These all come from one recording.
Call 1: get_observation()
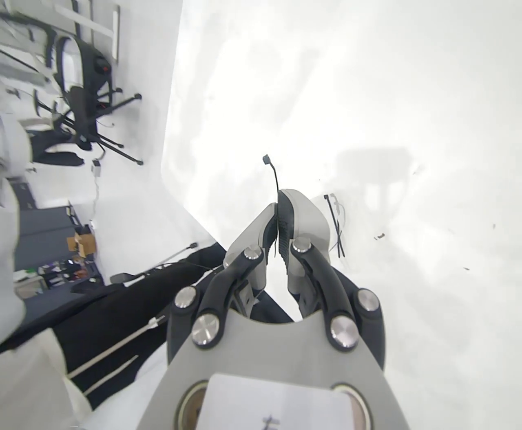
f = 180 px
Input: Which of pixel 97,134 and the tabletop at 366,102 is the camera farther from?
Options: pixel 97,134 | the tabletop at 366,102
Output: pixel 97,134
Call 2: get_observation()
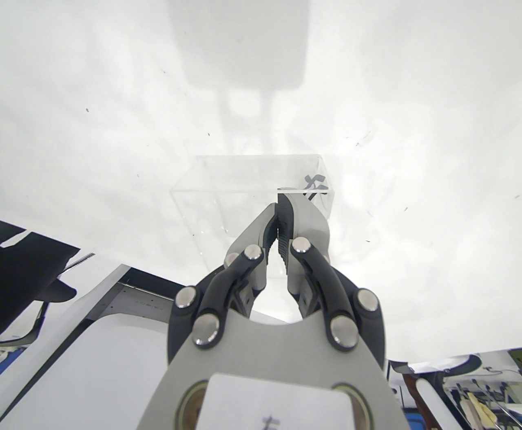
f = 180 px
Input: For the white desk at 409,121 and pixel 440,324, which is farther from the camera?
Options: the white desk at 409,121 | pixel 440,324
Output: pixel 440,324
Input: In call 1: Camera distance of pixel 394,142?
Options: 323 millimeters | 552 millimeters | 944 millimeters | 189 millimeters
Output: 189 millimeters
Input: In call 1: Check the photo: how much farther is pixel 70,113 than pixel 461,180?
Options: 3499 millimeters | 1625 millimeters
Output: 1625 millimeters
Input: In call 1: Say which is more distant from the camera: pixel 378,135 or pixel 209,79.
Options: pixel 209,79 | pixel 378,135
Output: pixel 209,79
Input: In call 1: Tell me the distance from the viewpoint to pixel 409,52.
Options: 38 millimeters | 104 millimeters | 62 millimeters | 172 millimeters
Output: 172 millimeters
